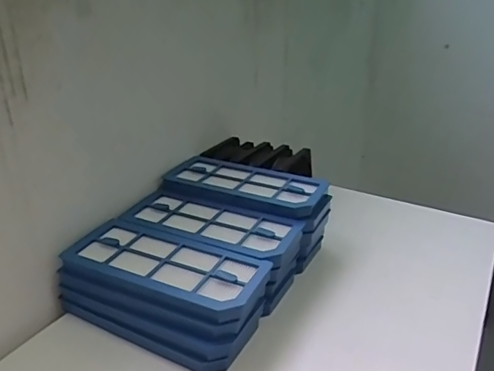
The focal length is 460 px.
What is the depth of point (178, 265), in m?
0.460
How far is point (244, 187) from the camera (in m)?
0.595
